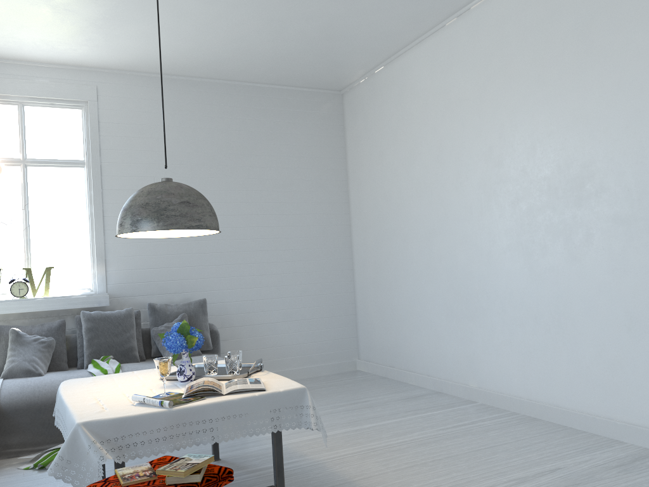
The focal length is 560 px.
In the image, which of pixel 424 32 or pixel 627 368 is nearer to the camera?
pixel 627 368

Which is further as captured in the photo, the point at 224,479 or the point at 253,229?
the point at 253,229

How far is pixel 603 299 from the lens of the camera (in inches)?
160

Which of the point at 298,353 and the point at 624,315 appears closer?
the point at 624,315

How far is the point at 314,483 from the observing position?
11.5 ft

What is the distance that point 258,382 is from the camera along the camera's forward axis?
306 centimetres

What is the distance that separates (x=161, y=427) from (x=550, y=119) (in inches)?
143

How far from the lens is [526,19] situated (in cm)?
459

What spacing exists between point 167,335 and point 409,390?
3393mm

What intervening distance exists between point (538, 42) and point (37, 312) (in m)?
5.36

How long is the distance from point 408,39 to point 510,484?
443 cm

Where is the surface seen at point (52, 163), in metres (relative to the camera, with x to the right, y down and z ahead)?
(-2.88, -0.96, 5.97)

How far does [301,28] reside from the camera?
5449mm

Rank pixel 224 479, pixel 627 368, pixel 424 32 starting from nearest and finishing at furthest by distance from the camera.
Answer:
pixel 224 479
pixel 627 368
pixel 424 32

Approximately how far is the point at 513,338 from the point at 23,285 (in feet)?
15.3

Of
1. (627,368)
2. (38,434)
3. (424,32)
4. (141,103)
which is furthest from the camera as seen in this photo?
(141,103)

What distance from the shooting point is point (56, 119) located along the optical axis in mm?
6029

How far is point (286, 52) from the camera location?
604 cm

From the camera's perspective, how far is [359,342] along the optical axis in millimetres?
7345

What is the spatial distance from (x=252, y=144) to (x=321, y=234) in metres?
1.43

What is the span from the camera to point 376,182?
679 cm

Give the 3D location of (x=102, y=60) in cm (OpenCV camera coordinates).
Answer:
(-234, -204, 594)

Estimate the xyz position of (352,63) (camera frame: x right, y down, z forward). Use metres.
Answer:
(0.32, -2.19, 6.47)
